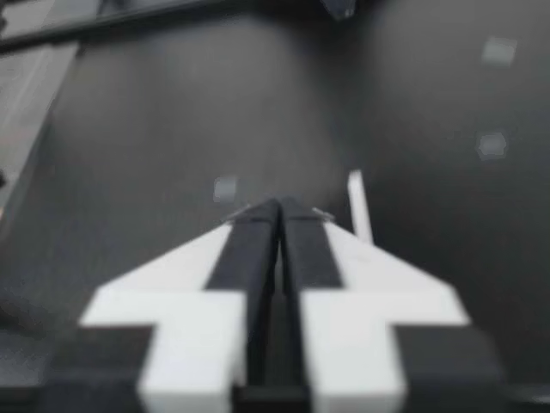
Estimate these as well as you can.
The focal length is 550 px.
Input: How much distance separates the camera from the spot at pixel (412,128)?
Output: About 17.7 inches from the camera.
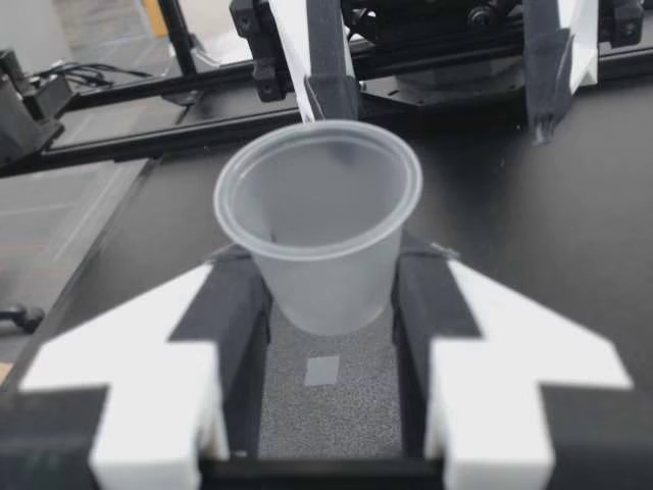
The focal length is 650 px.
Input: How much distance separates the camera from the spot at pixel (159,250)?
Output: About 20.1 inches from the camera.
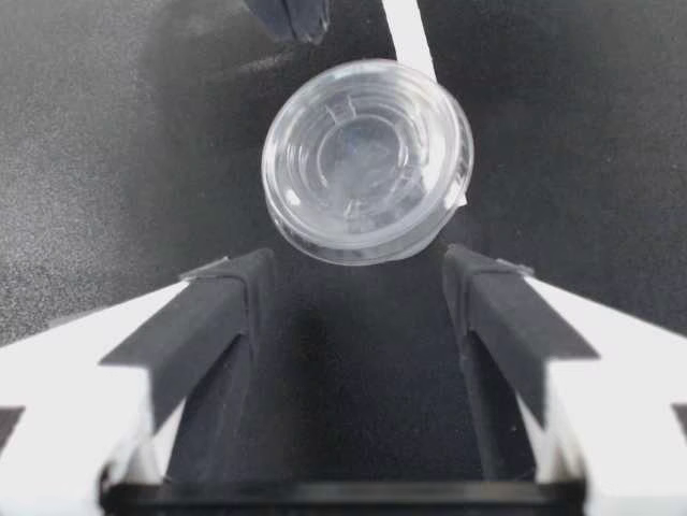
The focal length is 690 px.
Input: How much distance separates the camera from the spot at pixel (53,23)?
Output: About 8.8 inches from the camera.
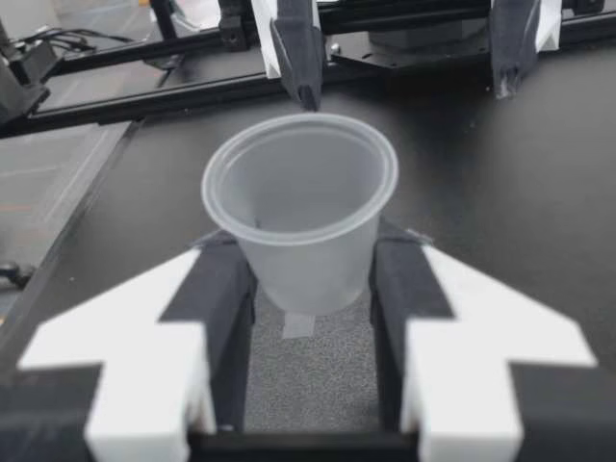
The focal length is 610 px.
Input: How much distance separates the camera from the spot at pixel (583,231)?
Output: About 14.3 inches from the camera.
